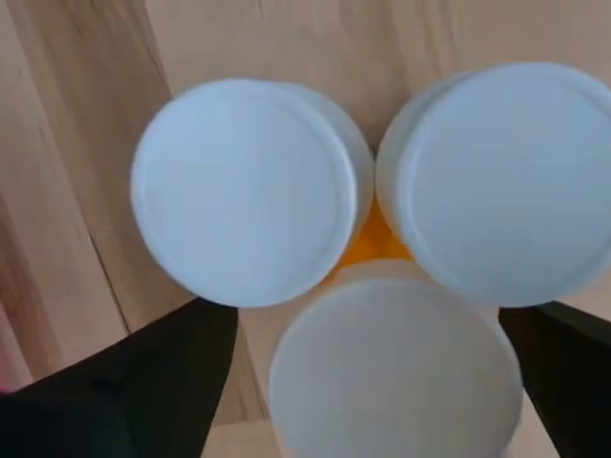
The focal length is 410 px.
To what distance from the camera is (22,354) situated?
0.164 meters

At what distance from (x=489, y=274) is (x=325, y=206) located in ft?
0.086

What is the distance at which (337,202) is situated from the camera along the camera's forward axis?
61 millimetres

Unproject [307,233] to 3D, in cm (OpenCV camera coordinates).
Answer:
(0.0, 0.1, 6.2)

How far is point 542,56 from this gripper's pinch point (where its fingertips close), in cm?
8.5

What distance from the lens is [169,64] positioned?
131 mm

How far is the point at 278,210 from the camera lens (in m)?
0.062

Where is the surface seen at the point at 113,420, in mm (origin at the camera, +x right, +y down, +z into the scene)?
(-26, 26, 58)

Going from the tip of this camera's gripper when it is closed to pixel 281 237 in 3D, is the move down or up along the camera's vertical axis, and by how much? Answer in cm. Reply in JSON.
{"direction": "up", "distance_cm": 1.7}

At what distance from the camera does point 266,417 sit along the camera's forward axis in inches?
6.00

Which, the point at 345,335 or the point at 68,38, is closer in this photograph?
the point at 345,335

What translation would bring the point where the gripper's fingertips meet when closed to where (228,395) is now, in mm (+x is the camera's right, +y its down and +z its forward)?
(-46, 42, 45)

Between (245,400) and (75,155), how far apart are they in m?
0.104

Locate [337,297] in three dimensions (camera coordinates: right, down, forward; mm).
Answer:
(5, 11, 68)

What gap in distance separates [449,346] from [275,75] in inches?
3.76

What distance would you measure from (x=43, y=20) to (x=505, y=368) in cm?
16.2

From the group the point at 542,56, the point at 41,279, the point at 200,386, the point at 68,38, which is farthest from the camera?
the point at 41,279

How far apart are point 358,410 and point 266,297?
0.027m

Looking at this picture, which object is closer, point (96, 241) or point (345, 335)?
point (345, 335)

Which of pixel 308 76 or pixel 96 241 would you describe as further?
pixel 96 241

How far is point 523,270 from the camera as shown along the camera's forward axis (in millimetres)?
58

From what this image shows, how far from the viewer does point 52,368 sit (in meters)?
0.163

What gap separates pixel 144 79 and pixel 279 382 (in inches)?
4.20

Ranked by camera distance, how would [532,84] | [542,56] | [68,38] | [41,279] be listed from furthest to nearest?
[41,279], [68,38], [542,56], [532,84]

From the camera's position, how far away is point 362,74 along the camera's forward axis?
0.123 meters

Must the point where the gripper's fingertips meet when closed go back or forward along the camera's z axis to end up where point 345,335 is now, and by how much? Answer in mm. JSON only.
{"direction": "back", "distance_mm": 39}

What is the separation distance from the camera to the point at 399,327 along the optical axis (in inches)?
2.65
